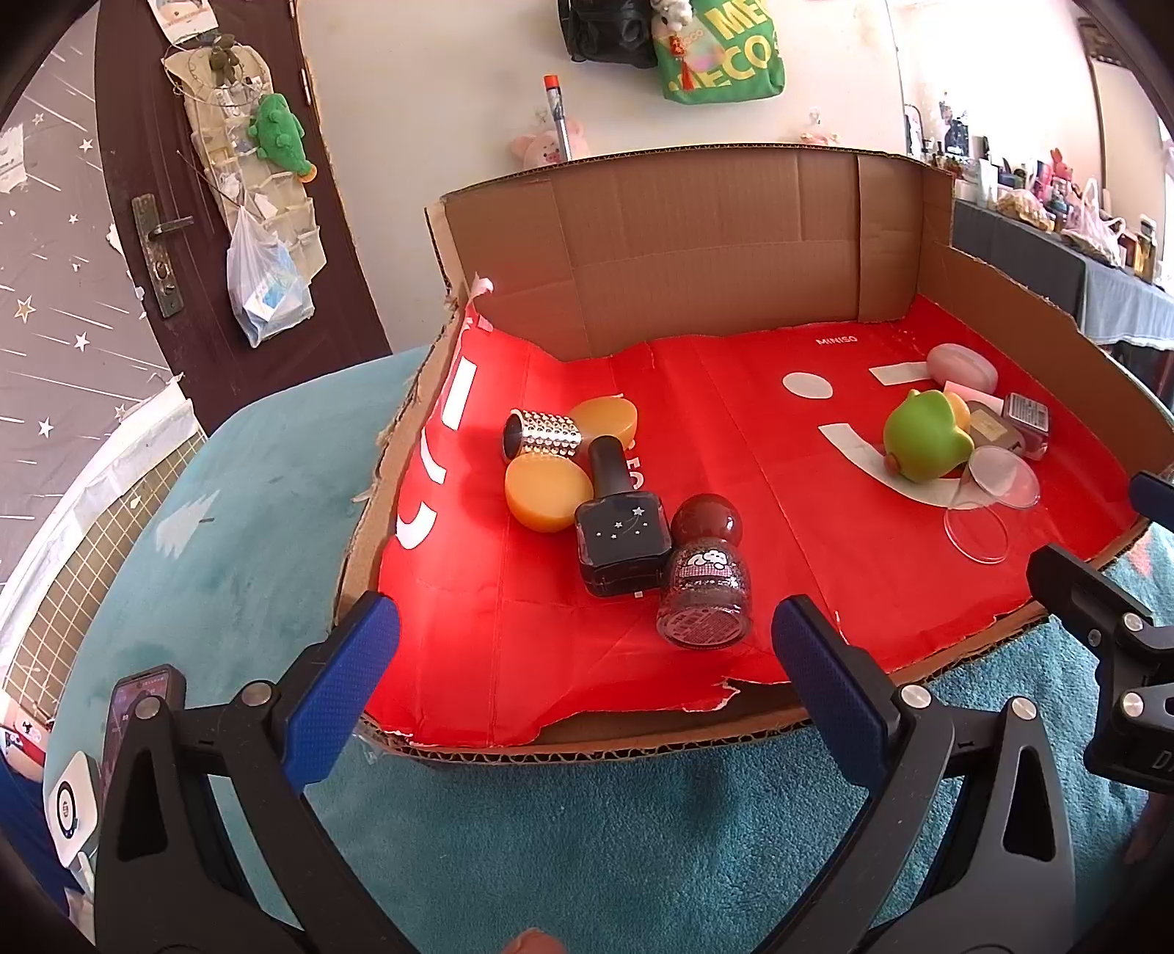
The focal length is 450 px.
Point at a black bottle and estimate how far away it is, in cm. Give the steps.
Pixel: (625, 544)
Endpoints: (575, 519), (663, 510)
Size in the image = sqrt((663 - 575)**2 + (519 - 510)**2) = 88 px
Physical size ~ 3.3 cm
Depth = focal length * physical size / size in the image = 450 * 3.3 / 88 = 16.9 cm
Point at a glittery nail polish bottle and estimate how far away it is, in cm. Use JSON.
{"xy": [703, 610], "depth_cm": 12.5}
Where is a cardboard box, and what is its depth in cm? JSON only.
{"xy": [601, 256], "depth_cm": 26.7}
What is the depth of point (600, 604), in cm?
16.0
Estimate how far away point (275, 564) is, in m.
0.21
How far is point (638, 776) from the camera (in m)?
0.11
